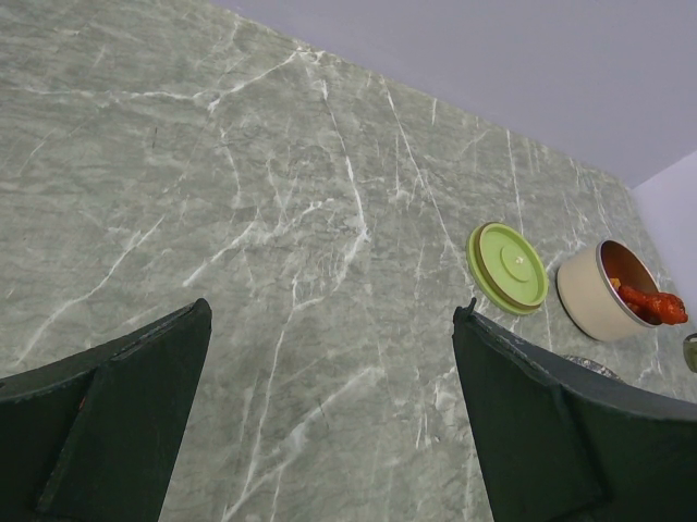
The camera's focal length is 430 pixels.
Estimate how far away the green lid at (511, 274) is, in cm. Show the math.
Actual span ≈ 10.9 cm
Edges: (479, 226), (534, 309)
Apparent span = √((534 − 479)² + (309 − 226)²) = 100 px
Depth = focal length × actual span ÷ apparent span = 430 × 10.9 ÷ 100 = 46.9 cm
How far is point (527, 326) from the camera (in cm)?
46.6
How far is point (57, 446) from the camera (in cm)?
7.3
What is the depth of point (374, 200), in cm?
43.6
